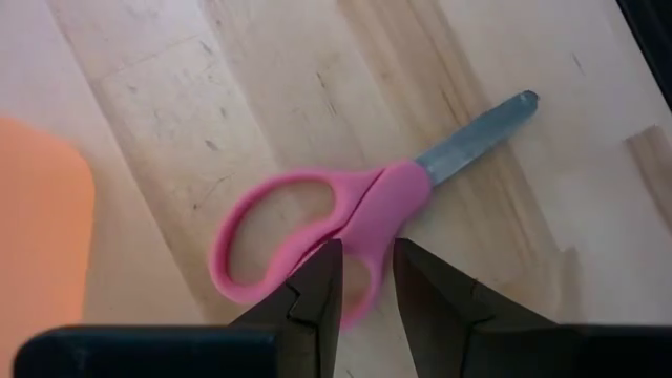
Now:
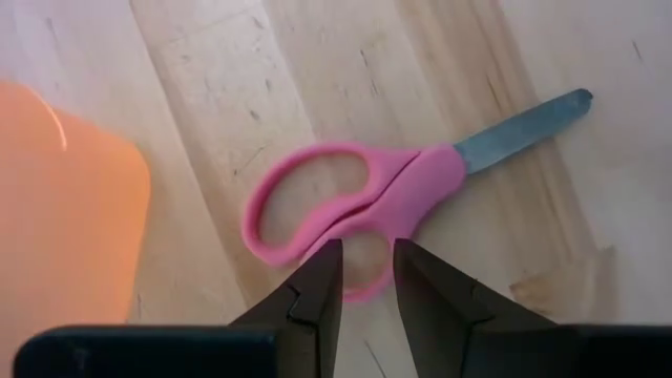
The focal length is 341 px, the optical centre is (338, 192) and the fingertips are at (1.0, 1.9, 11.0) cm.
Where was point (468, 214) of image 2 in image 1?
[436, 227]
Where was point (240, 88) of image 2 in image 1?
[194, 118]
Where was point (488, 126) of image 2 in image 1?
[446, 137]
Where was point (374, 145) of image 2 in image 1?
[337, 169]
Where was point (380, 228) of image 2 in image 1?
[355, 251]
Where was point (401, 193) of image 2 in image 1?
[371, 213]
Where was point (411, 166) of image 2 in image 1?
[376, 185]
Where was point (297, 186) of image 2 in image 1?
[263, 219]
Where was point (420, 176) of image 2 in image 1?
[387, 194]
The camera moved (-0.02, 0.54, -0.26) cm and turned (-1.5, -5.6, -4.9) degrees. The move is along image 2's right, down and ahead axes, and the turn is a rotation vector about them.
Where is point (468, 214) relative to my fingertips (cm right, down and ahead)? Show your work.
Same point in image 1: (436, 227)
Lens distortion: small
With the camera's turn undone = (436, 227) rotated by (1.5, 5.6, 4.9) degrees = (470, 229)
Parallax in y = 229 - 214 = 15 px
Pixels from centre = 229 - 192 = 37 px
Depth = (focal length * move down - pixels from centre * move ahead) / parallax = (341 * 0.54 - 37 * (-0.26)) / 15 = (184.14 - (-9.62)) / 15 = 193.76 / 15 = 12.9 cm
Right of the camera = (x - centre x) * depth / focal length = (468 - 338) * 12.9 / 341 = 4.9 cm
Down from the camera = (y - centre y) * depth / focal length = (214 - 192) * 12.9 / 341 = 0.8 cm
Offset = (right, down, depth) - fingertips = (4.9, 0.8, 12.9) - (1.0, 1.9, 11.0) = (3.9, -1.1, 1.9) cm
Would the fingertips close on that exact spot? no
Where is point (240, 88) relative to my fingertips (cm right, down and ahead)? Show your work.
Same point in image 1: (194, 118)
Lens distortion: small
With the camera's turn undone = (194, 118) rotated by (1.5, 5.6, 4.9) degrees = (238, 101)
Parallax in y = 101 - 88 = 13 px
Pixels from centre = 101 - 192 = -91 px
Depth = (focal length * move down - pixels from centre * move ahead) / parallax = (341 * 0.54 - (-91) * (-0.26)) / 13 = (184.14 - 23.66) / 13 = 160.48 / 13 = 12.3 cm
Right of the camera = (x - centre x) * depth / focal length = (240 - 338) * 12.3 / 341 = -3.5 cm
Down from the camera = (y - centre y) * depth / focal length = (88 - 192) * 12.3 / 341 = -3.8 cm
Offset = (right, down, depth) - fingertips = (-3.5, -3.8, 12.3) - (1.0, 1.9, 11.0) = (-4.5, -5.7, 1.3) cm
Would the fingertips close on that exact spot? no
